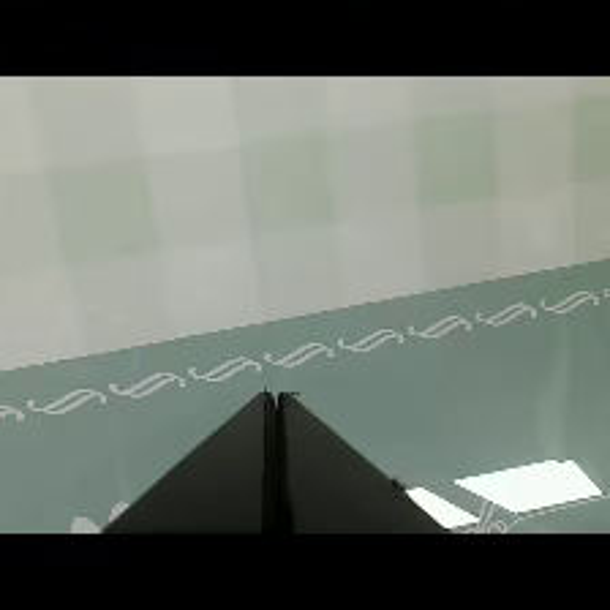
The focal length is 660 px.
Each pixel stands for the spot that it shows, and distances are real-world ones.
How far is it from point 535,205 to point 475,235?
0.033 metres

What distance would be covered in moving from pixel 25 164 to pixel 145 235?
5.4 centimetres

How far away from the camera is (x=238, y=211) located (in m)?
0.283

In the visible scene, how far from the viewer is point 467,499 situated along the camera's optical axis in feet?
1.115

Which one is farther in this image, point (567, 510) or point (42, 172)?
point (567, 510)

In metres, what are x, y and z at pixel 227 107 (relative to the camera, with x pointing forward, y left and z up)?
(0.272, 0.024, 0.087)

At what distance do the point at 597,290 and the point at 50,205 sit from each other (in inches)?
10.38

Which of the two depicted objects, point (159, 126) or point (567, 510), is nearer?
point (159, 126)

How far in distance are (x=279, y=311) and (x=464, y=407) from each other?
0.109m

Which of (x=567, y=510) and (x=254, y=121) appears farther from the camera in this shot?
(x=567, y=510)

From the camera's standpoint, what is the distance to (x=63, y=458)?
11.42 inches

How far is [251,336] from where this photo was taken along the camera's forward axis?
0.297m

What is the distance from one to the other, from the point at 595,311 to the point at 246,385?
18.2 centimetres

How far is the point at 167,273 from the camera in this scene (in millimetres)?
282

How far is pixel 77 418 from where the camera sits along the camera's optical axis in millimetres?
287

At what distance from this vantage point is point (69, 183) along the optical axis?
0.266 m

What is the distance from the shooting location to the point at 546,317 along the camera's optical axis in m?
0.328

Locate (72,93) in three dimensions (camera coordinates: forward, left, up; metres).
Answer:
(0.258, 0.084, 0.088)

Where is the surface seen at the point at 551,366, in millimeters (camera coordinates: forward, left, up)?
(335, -137, -26)

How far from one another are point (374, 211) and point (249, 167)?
0.198ft

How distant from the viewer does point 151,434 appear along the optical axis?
296 millimetres
